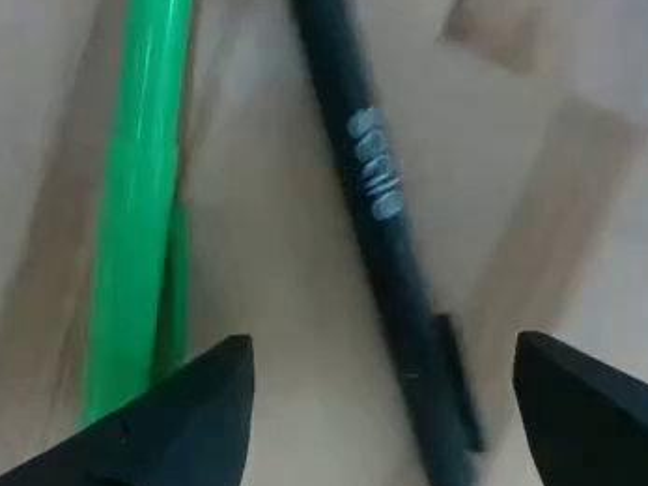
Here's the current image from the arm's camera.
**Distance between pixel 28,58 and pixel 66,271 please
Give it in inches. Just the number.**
1.4

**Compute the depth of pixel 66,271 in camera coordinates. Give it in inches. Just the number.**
4.3

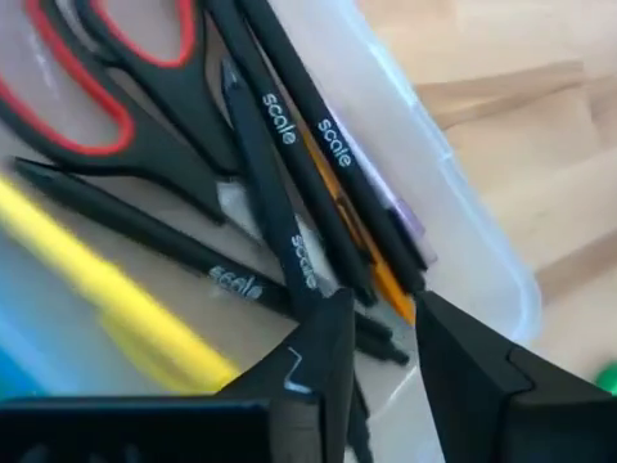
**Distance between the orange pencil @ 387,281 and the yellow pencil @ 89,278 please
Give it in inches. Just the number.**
3.9

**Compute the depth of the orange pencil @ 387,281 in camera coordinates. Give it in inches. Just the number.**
6.3

